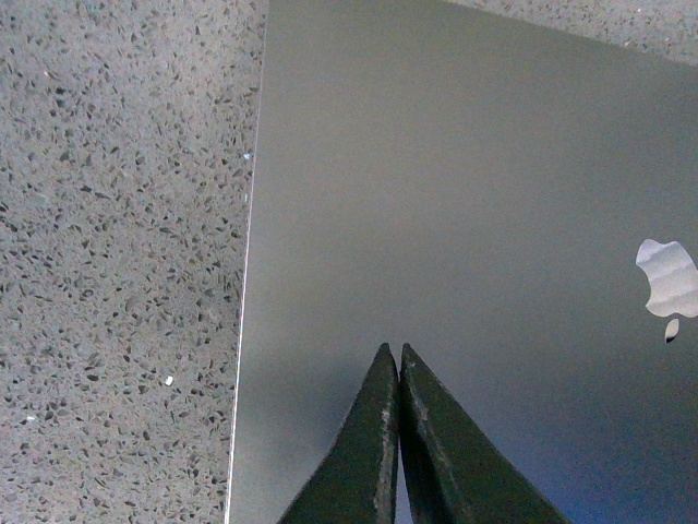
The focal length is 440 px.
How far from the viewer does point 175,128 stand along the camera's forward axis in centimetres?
14.4

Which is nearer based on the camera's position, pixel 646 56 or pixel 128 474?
pixel 128 474

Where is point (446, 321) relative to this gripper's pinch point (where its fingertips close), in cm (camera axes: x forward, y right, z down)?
(3.4, 2.1, -0.5)

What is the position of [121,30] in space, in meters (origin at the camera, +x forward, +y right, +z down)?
(0.143, -0.076, -0.079)

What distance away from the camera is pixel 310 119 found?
146 millimetres

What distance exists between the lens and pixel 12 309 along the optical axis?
127 millimetres

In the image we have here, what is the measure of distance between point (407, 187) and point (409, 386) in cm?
7.9

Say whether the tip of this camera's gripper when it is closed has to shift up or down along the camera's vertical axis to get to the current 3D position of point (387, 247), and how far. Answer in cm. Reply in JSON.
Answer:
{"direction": "up", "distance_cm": 2.8}

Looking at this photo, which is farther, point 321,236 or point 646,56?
point 646,56

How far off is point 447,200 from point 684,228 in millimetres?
111

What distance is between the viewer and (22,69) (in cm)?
13.4

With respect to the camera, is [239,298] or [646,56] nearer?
[239,298]

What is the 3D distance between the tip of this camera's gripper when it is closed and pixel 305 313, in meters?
0.04

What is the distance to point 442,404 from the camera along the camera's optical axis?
7.6 cm

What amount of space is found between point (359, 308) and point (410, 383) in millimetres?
54

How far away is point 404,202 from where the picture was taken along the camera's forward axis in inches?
5.56

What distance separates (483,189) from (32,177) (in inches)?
5.68

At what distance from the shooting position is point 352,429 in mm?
70

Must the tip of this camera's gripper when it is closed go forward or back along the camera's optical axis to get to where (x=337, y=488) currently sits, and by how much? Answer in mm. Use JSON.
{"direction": "back", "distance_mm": 42}

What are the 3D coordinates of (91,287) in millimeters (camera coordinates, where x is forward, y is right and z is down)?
(133, -80, 6)

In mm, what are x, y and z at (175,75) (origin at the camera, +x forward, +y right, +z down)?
(146, -59, -65)

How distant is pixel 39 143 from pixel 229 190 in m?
0.06

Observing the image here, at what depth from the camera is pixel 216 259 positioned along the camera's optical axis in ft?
0.46

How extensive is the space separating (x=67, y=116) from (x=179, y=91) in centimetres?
3.5

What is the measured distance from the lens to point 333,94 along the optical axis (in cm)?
14.7
